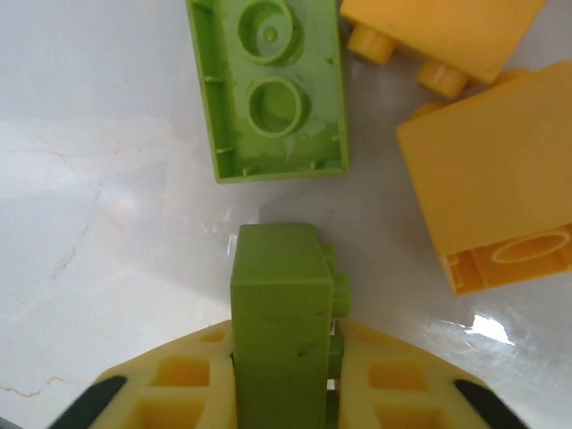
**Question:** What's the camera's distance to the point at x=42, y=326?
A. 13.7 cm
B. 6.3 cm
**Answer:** A

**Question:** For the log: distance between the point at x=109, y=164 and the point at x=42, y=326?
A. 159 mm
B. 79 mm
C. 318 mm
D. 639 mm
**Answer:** B

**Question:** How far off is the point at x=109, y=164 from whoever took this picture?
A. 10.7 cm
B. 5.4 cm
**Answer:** A

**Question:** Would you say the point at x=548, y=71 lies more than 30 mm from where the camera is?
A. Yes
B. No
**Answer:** A

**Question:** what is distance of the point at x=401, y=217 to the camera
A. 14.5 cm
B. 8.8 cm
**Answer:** B

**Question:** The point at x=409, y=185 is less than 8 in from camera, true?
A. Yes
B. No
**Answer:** A

